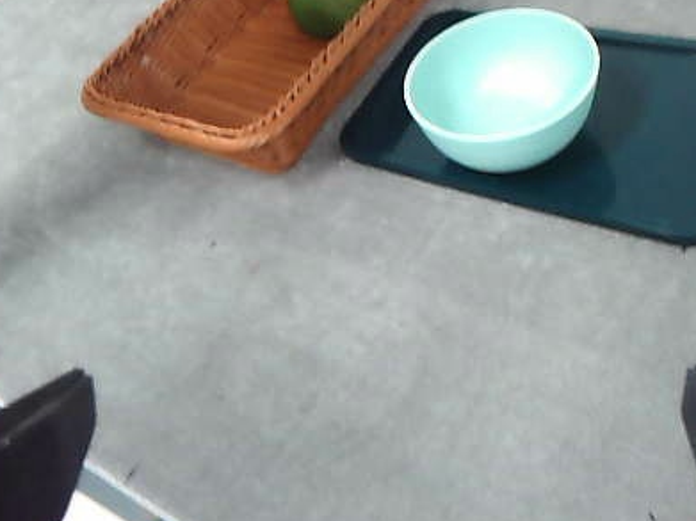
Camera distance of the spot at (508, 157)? About 47.0 cm.
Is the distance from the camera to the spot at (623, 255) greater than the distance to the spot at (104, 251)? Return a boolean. False
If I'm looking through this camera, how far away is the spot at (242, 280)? Roughly 52.3 cm from the viewpoint.
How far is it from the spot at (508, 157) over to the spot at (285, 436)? roughly 20.4 cm
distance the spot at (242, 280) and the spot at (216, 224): Just about 5.9 cm.
